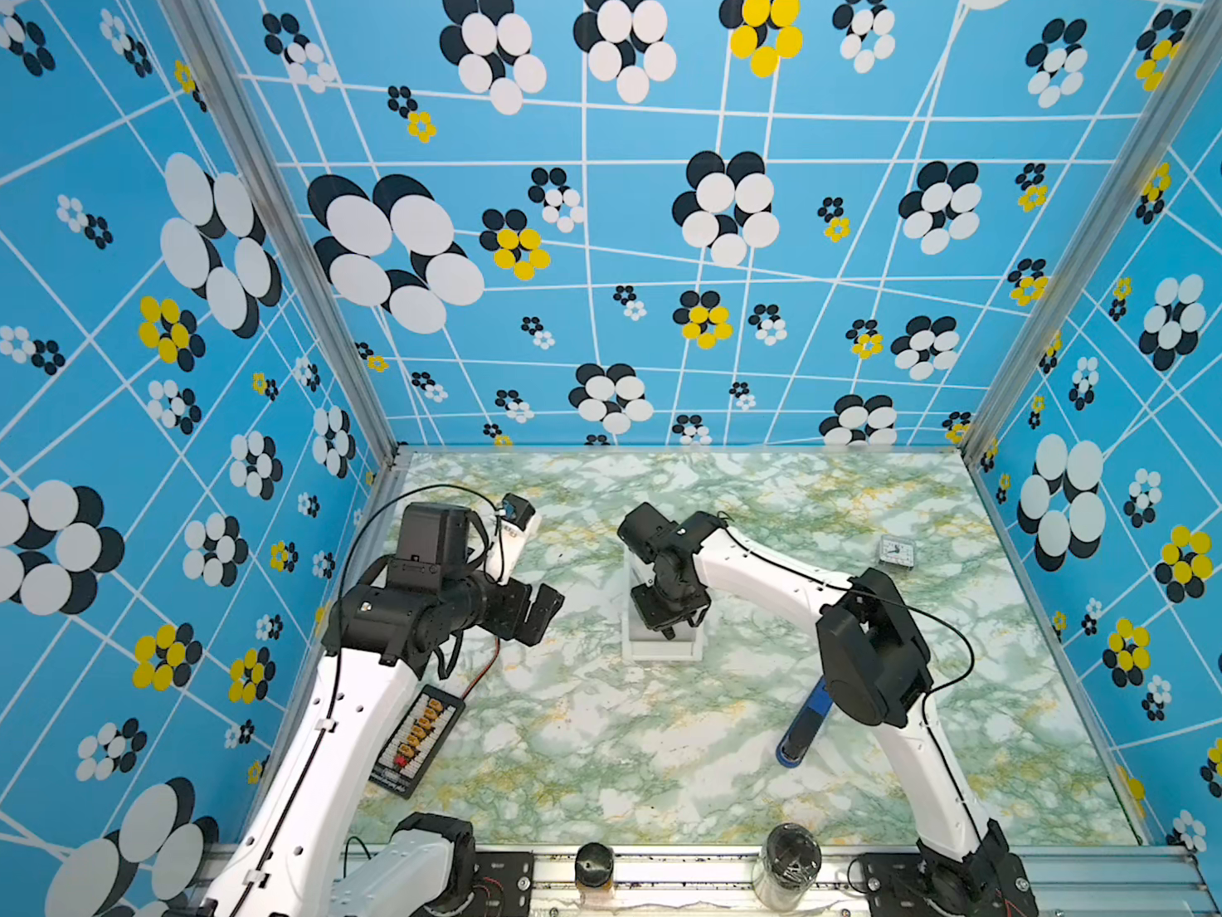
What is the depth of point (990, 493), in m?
1.208
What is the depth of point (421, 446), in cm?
126.6
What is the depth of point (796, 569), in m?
0.628
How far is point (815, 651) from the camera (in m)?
0.953
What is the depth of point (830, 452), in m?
1.248
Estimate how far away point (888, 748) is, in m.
0.624
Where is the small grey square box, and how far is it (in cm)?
(898, 550), 104.1 cm
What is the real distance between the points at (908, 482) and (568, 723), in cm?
76.8
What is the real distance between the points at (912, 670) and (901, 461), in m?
0.703
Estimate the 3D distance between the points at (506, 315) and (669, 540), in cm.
55.5
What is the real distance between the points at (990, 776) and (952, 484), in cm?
54.1
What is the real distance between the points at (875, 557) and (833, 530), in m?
0.086
